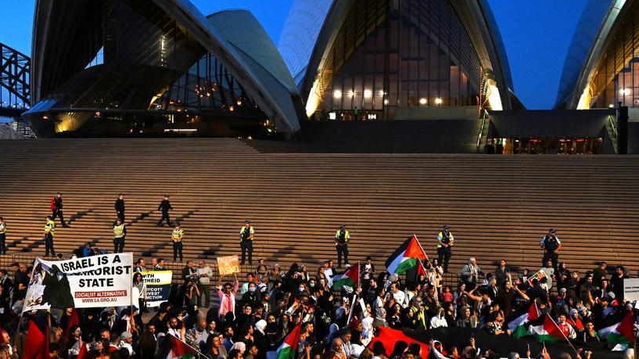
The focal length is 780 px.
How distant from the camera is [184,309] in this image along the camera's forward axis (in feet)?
32.7

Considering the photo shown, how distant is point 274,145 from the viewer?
91.9ft

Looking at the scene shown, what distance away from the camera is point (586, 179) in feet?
68.2

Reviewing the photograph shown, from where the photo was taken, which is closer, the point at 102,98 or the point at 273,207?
the point at 273,207

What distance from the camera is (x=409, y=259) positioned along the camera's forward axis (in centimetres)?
1193

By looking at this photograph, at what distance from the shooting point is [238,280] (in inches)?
628

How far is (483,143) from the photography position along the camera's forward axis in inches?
1231

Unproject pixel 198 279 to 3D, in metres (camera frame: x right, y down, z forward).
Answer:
(-1.96, 1.61, 12.59)

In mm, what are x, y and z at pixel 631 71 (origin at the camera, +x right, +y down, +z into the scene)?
(16027, -5551, 39996)

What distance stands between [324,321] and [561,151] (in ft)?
83.1

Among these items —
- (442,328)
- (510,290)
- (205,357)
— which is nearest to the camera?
(205,357)

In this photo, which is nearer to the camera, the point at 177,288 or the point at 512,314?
the point at 512,314

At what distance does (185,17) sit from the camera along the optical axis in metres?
32.2

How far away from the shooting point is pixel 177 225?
17652 millimetres

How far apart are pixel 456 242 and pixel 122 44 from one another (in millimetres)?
23661

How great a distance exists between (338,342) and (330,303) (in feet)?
12.9

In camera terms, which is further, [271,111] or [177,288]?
[271,111]

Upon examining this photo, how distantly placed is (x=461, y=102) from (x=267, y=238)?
23556 mm

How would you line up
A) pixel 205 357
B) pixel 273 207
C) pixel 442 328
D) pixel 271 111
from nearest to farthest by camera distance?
pixel 205 357
pixel 442 328
pixel 273 207
pixel 271 111

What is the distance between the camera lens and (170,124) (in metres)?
34.6

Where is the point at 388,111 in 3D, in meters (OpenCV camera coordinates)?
(3.59, -3.56, 40.54)

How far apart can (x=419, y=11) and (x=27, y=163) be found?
22.9 meters

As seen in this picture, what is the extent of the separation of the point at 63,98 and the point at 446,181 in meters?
19.5
